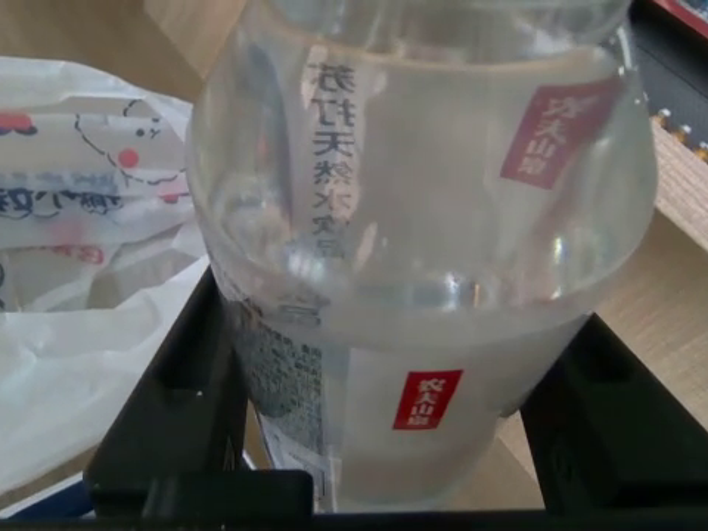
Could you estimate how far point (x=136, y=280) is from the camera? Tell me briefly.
Looking through the camera, point (x=136, y=280) is about 31.3 cm away.
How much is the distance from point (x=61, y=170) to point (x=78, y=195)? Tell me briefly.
Going straight from point (x=61, y=170) to point (x=78, y=195) covers 1.9 cm.
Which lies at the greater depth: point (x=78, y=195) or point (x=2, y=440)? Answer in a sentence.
Between point (x=78, y=195) and point (x=2, y=440), the greater distance from the camera belongs to point (x=78, y=195).
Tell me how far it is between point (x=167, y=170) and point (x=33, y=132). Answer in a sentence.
The vector from point (x=167, y=170) to point (x=33, y=132) has a length of 8.9 cm.
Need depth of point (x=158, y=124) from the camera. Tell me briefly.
The range from the camera to point (x=158, y=124) is 34.1 cm.
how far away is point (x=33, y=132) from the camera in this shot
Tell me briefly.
The depth at point (x=33, y=132) is 28.7 cm.
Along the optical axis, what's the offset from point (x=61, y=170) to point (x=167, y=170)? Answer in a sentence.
Behind point (x=61, y=170), at a greater camera distance, sits point (x=167, y=170), by 5.1 cm.
